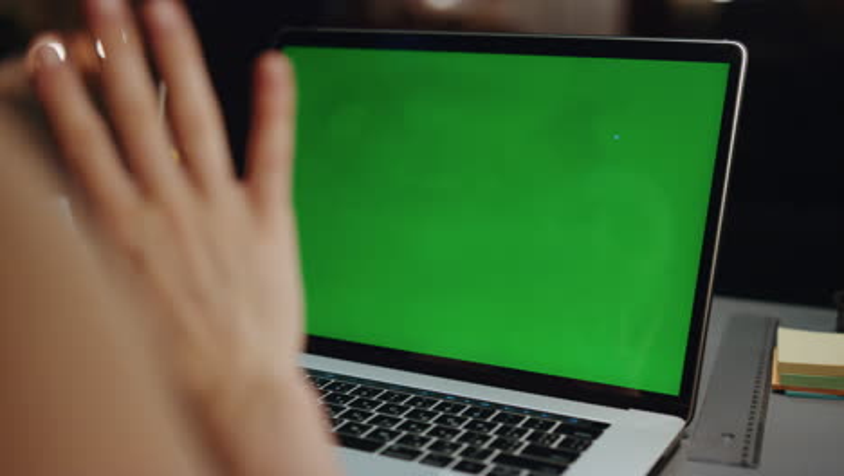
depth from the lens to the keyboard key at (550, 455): 27.1 inches
